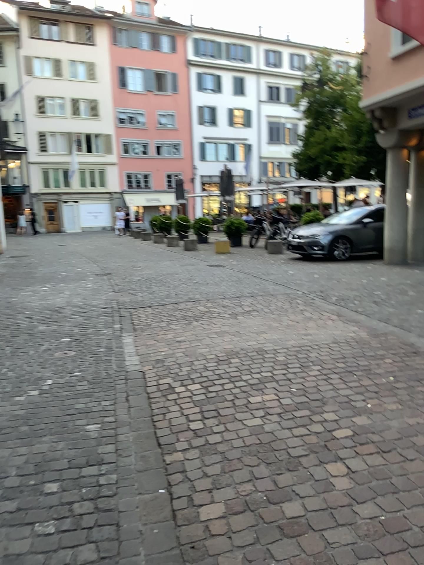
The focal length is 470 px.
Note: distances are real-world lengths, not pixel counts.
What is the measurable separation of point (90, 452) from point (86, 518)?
604mm

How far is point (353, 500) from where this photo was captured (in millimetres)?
2068

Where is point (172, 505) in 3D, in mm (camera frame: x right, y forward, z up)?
(-181, 2180, -1069)

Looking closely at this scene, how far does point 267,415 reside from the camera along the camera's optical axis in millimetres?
3006

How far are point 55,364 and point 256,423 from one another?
7.41 ft

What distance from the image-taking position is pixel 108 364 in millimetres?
4328

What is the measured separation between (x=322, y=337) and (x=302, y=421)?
75.3 inches

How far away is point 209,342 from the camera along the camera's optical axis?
4.78m

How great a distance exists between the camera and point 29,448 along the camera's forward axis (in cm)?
276

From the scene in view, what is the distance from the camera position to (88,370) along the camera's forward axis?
4.15m

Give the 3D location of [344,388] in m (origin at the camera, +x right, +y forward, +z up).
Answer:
(0.95, 3.33, -0.80)

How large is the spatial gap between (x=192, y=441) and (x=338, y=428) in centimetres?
86

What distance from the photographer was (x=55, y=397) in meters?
3.54

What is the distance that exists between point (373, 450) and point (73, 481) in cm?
158

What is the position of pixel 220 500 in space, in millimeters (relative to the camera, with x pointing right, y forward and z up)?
(45, 2170, -1044)

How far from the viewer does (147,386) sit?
3.74 metres

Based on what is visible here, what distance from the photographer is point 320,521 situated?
197 cm
